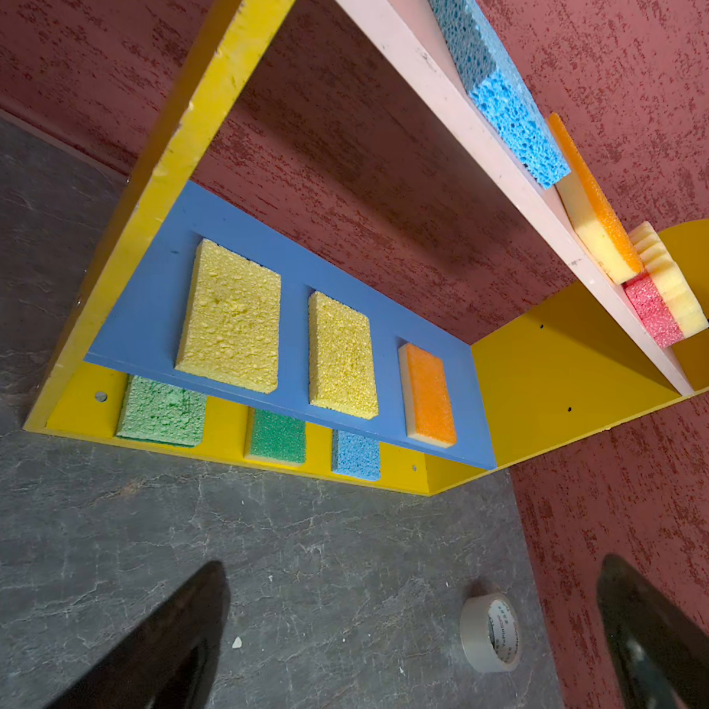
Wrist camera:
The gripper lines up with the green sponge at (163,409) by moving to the left.
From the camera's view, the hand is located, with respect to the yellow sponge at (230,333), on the right.
